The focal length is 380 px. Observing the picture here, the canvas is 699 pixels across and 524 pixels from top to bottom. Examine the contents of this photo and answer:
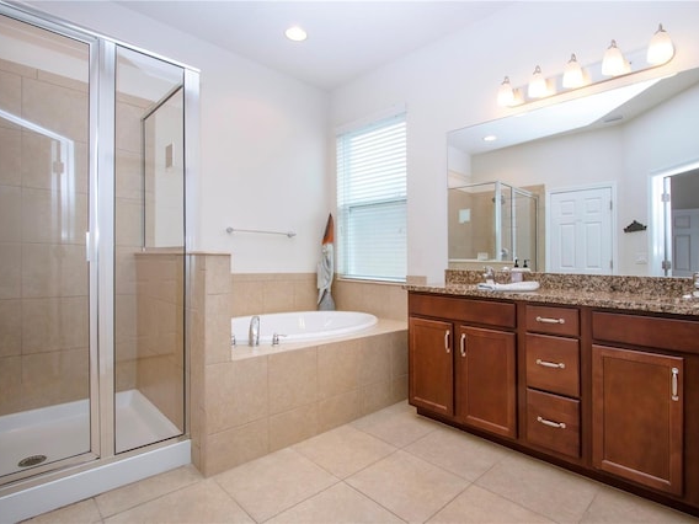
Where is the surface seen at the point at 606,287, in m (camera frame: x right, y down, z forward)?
(1.43, 0.14, 2.07)

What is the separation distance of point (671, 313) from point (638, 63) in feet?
4.59

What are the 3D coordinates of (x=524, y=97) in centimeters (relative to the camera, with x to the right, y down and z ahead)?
(114, -107, 242)

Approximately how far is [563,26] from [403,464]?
2.70m

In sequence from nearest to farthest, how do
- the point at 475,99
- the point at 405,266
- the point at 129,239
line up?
the point at 129,239 → the point at 475,99 → the point at 405,266

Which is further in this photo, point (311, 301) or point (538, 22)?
point (311, 301)

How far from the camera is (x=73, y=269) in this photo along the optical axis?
2279 mm

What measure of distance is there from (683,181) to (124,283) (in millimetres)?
2969

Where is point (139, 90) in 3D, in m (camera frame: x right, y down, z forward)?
(-1.28, -1.05, 2.32)

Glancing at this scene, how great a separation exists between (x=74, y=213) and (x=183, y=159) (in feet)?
2.38

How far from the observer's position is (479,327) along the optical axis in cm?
210

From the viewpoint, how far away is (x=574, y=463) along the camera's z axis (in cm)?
177

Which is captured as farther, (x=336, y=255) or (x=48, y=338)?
(x=336, y=255)

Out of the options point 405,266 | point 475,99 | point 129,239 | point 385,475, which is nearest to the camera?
point 385,475

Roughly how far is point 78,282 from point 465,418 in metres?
2.41

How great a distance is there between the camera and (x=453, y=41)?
2.81 m

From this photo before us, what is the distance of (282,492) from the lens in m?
1.71

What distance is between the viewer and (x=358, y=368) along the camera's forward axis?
2.49 metres

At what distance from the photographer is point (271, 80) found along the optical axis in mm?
3390

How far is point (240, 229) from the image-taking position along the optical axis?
10.4ft

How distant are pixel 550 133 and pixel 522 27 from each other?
2.46ft

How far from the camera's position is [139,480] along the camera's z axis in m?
1.82
